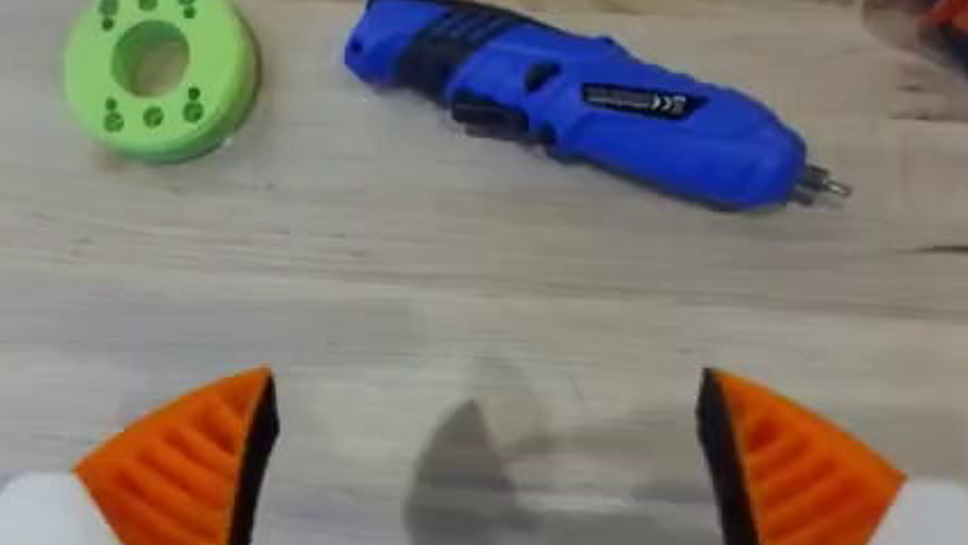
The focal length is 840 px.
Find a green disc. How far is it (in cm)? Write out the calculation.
Pixel: (159, 12)
Endpoints: (94, 135), (227, 2)
Apparent span = √((227 - 94)² + (135 - 2)²) = 188 px
Real span ≈ 8.7 cm
Depth = focal length × real span / apparent span = 840 × 8.7 / 188 = 38.9 cm
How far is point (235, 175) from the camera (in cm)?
40.3
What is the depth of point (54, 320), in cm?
40.3
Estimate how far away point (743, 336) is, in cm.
37.8
